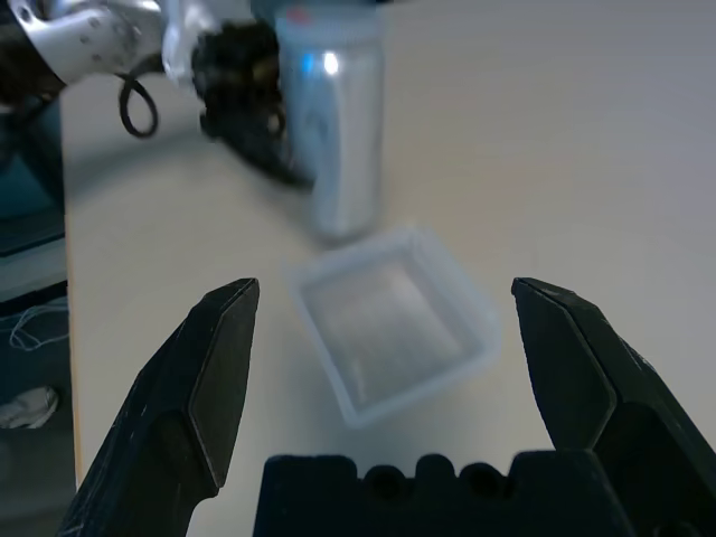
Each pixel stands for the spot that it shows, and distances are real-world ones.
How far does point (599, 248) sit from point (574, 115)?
22.5cm

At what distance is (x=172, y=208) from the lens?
15.97 inches

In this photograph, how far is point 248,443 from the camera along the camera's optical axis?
24.3cm

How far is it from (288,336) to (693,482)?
249mm

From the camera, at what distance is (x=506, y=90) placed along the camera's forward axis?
54.5 centimetres

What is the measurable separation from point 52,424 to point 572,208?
3.624ft

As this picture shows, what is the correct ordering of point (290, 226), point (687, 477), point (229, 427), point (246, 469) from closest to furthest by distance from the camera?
point (687, 477) < point (229, 427) < point (246, 469) < point (290, 226)

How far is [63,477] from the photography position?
413mm

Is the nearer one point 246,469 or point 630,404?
point 630,404

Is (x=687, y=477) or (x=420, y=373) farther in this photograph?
(x=420, y=373)

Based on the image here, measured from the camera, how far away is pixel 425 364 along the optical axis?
27.5 centimetres

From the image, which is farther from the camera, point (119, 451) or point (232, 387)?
point (232, 387)

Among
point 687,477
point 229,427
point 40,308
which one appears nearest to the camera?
point 687,477

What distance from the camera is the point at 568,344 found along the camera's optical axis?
9.4 centimetres

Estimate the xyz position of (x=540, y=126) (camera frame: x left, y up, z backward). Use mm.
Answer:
(-206, 154, -476)

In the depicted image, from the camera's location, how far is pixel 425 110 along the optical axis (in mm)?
517

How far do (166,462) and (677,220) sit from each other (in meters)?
0.417

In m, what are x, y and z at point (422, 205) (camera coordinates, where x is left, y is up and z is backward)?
(-0.062, 0.055, -0.389)

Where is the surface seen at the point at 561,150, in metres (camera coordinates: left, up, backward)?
(-0.211, 0.119, -0.441)

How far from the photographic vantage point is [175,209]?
0.404 meters

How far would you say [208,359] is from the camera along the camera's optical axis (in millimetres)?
87

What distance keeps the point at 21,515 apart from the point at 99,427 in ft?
0.740

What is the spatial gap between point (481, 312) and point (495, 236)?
3.26 inches
